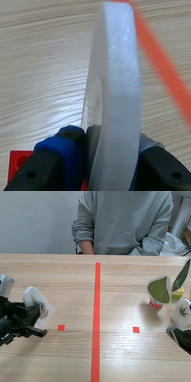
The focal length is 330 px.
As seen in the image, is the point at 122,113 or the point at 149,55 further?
the point at 149,55

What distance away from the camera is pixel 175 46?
0.32 meters

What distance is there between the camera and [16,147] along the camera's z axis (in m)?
0.22

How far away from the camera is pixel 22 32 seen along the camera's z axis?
0.29 meters

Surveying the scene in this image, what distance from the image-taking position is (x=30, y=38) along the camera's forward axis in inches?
11.20

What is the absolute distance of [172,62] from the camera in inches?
11.88

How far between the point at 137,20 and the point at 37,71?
4.57 inches

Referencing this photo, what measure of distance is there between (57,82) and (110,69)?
6.12 inches

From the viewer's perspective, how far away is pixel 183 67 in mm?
301

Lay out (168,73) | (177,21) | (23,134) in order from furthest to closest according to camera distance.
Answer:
(177,21), (168,73), (23,134)

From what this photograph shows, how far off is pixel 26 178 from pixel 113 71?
4.7cm

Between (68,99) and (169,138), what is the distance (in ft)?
0.27

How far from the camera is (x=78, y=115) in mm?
249

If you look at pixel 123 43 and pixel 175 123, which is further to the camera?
pixel 175 123

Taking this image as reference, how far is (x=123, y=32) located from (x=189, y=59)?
0.20 m

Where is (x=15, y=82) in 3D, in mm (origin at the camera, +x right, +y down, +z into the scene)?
(-63, -10, 255)

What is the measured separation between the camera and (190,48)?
316mm

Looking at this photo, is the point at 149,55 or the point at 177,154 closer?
the point at 177,154

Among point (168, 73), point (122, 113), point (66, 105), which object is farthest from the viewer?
point (168, 73)

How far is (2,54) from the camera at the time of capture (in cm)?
26.9

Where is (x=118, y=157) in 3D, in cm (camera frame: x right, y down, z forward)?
(0.7, 2.1, 10.9)

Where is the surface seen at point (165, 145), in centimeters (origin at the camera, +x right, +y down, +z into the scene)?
(5.2, 3.8, 24.9)

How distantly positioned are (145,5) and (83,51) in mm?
95
